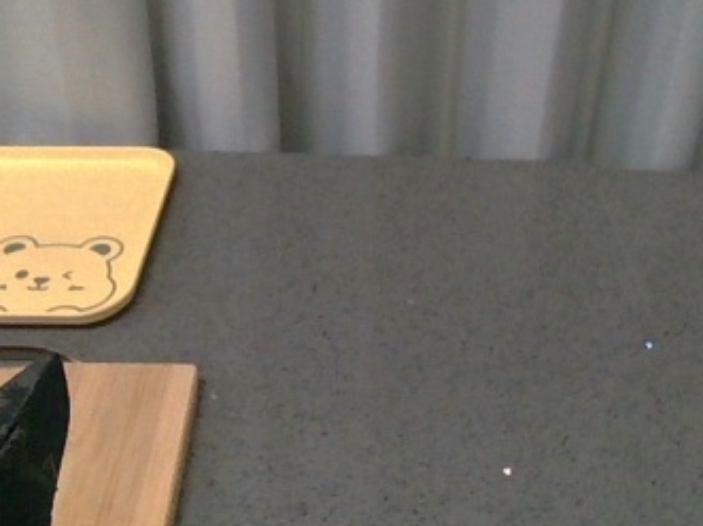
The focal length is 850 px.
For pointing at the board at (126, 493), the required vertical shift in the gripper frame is down.
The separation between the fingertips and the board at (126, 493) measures 35 cm.
